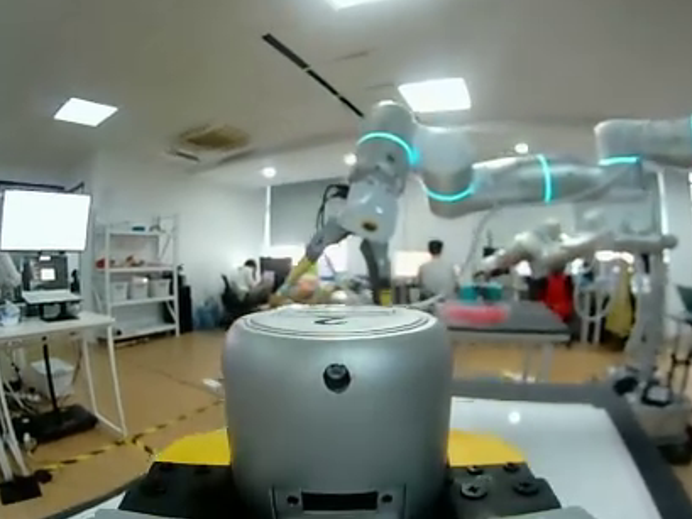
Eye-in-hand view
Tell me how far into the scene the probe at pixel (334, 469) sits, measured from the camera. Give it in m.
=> 0.062 meters
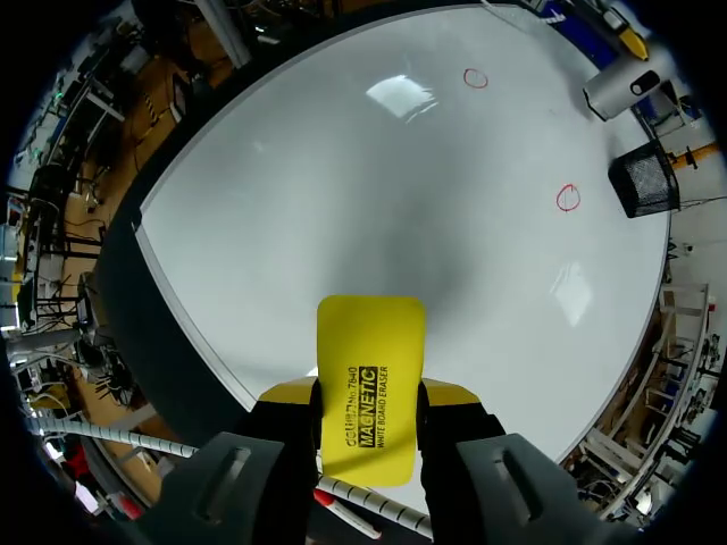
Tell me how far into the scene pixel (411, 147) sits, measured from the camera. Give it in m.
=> 0.171 meters
